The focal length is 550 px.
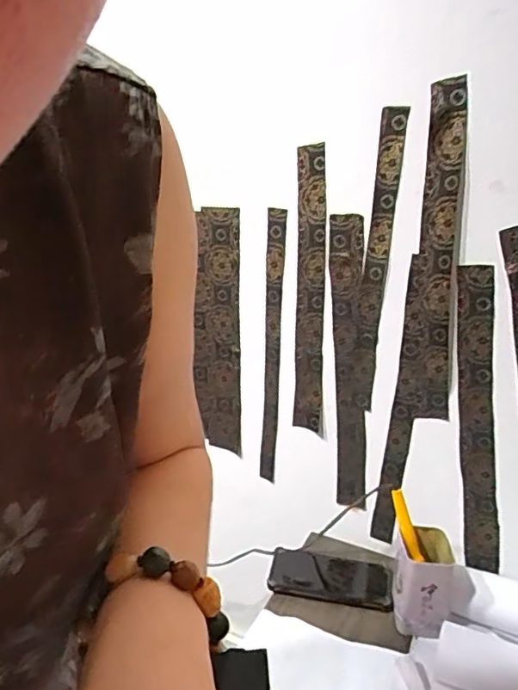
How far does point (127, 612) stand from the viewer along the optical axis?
24.0cm

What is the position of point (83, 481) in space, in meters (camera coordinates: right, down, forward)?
(-0.076, 0.059, 0.239)

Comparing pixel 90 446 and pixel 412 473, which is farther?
pixel 412 473

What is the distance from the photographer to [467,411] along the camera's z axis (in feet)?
2.445

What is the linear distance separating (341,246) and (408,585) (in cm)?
44.7

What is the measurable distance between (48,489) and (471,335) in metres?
0.602

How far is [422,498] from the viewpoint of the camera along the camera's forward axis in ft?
2.587

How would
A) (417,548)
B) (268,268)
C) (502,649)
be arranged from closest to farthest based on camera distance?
(502,649), (417,548), (268,268)

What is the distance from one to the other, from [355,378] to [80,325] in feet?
2.039

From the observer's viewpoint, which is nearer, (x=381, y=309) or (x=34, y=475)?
(x=34, y=475)

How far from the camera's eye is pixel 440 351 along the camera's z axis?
73.6 centimetres

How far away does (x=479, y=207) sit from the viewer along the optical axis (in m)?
0.754

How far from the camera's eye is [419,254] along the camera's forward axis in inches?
28.32

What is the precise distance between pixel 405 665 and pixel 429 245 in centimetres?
50.4

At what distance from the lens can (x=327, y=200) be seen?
0.758 meters

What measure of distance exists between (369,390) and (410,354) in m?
0.083

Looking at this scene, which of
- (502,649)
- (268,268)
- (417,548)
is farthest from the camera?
(268,268)

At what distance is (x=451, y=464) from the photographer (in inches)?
30.40

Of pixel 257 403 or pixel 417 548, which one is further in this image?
pixel 257 403

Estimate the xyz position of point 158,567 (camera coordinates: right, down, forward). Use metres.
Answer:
(-0.048, 0.106, 0.264)

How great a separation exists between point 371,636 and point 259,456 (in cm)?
31.9

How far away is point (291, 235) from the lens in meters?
0.791

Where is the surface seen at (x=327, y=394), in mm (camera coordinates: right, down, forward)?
(103, 75, 832)
